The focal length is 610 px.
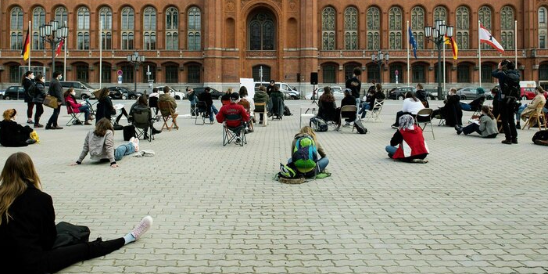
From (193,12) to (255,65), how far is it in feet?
29.4

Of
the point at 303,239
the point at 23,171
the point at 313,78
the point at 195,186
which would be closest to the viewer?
the point at 23,171

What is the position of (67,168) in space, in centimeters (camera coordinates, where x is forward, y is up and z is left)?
(1107, -58, 378)

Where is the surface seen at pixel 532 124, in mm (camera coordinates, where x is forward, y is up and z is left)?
(21217, 420, -8986)

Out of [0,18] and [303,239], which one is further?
[0,18]

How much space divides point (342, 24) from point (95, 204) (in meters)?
61.0

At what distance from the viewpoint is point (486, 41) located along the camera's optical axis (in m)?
39.2

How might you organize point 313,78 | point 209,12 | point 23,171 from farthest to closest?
point 209,12 > point 313,78 > point 23,171

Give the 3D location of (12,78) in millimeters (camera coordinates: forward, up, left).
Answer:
(67758, 6522, 29241)

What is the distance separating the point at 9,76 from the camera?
6769 centimetres

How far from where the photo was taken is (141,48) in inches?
2658

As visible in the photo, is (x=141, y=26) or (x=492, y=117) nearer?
(x=492, y=117)

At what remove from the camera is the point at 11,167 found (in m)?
4.67

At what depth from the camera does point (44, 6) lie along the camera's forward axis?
66.5 m

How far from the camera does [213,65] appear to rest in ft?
211

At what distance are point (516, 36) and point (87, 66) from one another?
4531cm

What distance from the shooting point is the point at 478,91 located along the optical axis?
2625 centimetres

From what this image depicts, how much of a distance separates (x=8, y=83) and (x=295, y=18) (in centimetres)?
3254

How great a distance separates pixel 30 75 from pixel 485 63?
2182 inches

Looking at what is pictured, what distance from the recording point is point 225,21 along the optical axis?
2554 inches

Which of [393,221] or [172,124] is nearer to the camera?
[393,221]

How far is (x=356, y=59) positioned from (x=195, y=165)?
185 ft

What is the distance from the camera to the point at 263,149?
1486 centimetres
